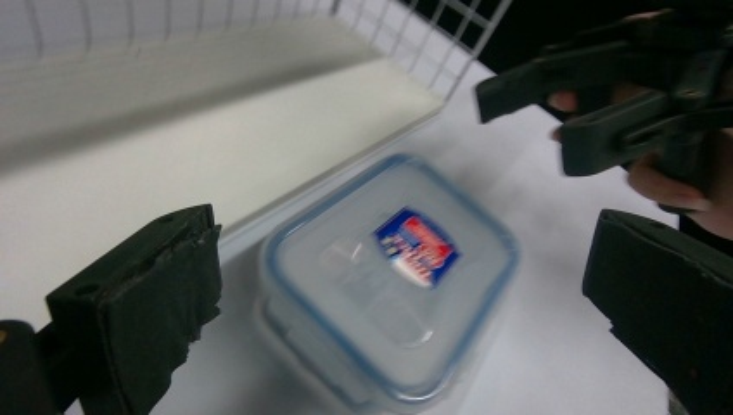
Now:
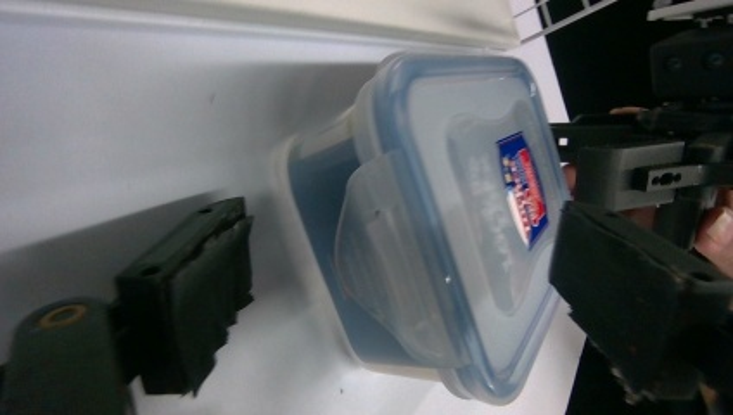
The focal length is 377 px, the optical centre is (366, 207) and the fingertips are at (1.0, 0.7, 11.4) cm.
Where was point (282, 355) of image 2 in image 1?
out of view
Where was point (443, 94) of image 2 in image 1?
[309, 236]
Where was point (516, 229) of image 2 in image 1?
[409, 281]
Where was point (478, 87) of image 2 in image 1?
[346, 208]
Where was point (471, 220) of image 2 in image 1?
[354, 300]
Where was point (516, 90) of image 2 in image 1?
[395, 177]
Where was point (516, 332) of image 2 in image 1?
[438, 349]
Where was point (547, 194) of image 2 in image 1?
[453, 234]
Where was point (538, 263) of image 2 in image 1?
[452, 293]
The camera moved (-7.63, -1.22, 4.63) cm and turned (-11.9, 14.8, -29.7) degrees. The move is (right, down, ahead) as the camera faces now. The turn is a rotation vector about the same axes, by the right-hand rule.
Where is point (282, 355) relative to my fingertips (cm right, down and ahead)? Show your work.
In image 1: out of view, so can't triangulate
Depth by eye: about 10.5 cm
Right of the camera = (x - centre x) * depth / focal length = (282 - 366) * 10.5 / 377 = -2.3 cm
Down from the camera = (y - centre y) * depth / focal length = (355 - 207) * 10.5 / 377 = 4.1 cm
Offset = (right, down, depth) - fingertips = (-2.3, 4.1, 10.5) - (1.0, 0.7, 11.4) = (-3.3, 3.4, -0.9) cm
Between the fingers? no
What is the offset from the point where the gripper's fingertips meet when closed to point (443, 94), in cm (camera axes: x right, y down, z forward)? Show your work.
In image 1: (309, 236)
Lens distortion: small
Without the rotation = (309, 236) rotated by (11.9, -14.8, 29.7) degrees = (219, 98)
Shift in x = 219 - 443 = -224 px
Pixels from centre = 219 - 366 = -147 px
Depth = (focal length * move right - pixels from centre * move ahead) / shift = (377 * (-7.63) - (-147) * 4.63) / (-224) = (-2876.51 - (-680.61)) / (-224) = -2195.9 / (-224) = 9.8 cm
Right of the camera = (x - centre x) * depth / focal length = (443 - 366) * 9.8 / 377 = 2.0 cm
Down from the camera = (y - centre y) * depth / focal length = (94 - 207) * 9.8 / 377 = -2.9 cm
Offset = (right, down, depth) - fingertips = (2.0, -2.9, 9.8) - (1.0, 0.7, 11.4) = (1.0, -3.6, -1.6) cm
Between the fingers? no
